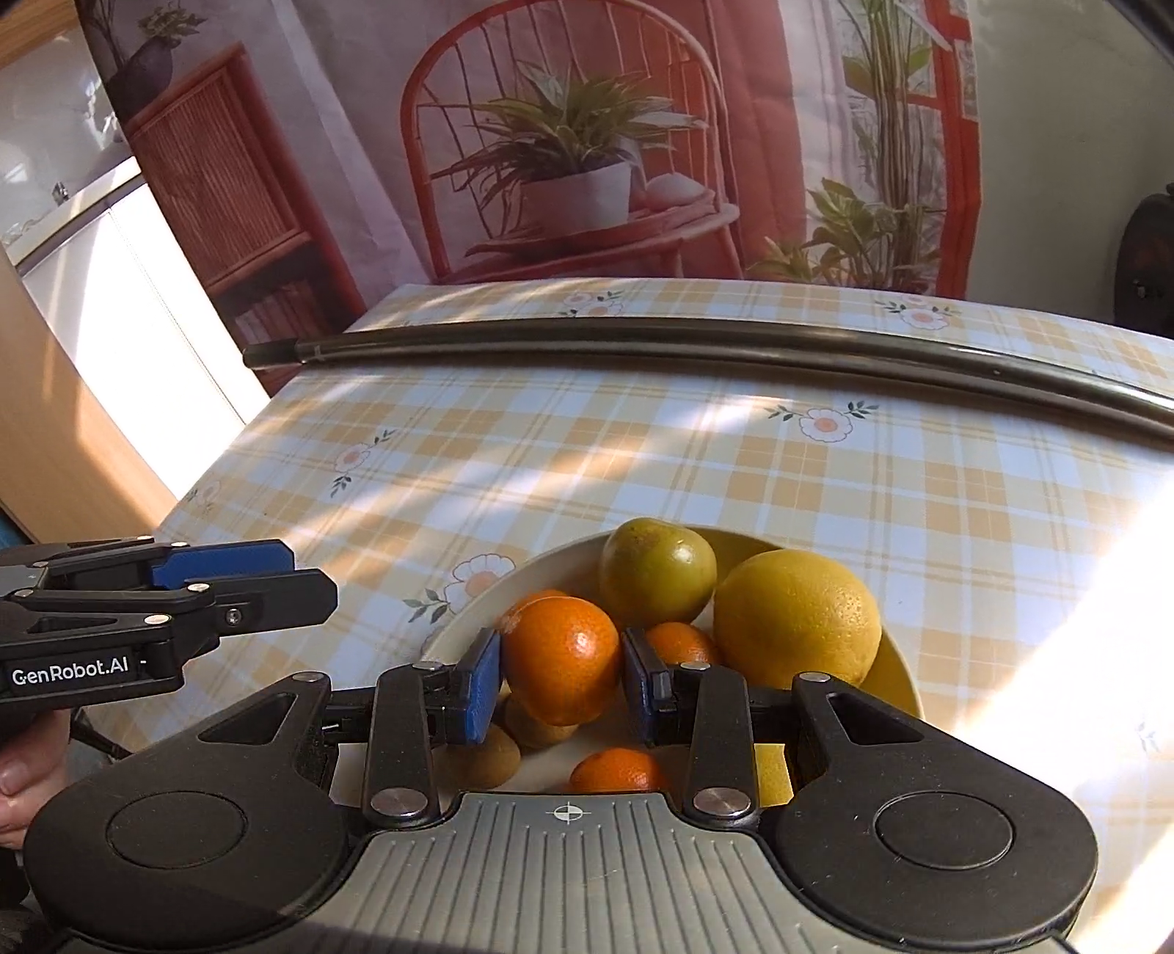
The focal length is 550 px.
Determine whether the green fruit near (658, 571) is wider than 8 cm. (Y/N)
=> N
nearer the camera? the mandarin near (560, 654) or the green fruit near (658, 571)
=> Of the mandarin near (560, 654) and the green fruit near (658, 571), the lower depth value goes to the mandarin.
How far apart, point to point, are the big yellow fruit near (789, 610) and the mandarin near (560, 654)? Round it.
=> Straight-line distance, the big yellow fruit near (789, 610) to the mandarin near (560, 654): 8 cm.
